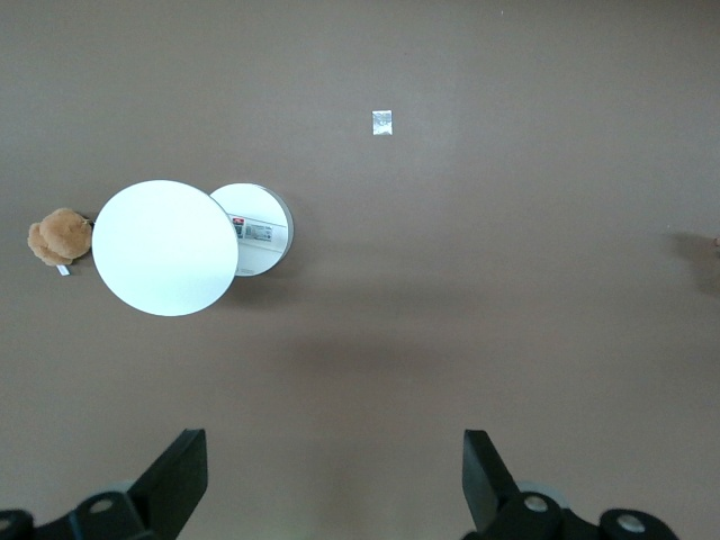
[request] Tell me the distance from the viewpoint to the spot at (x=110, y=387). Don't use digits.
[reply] sixty-three centimetres
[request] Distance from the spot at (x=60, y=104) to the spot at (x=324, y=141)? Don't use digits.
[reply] thirty-four centimetres
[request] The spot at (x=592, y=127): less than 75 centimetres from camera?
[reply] yes
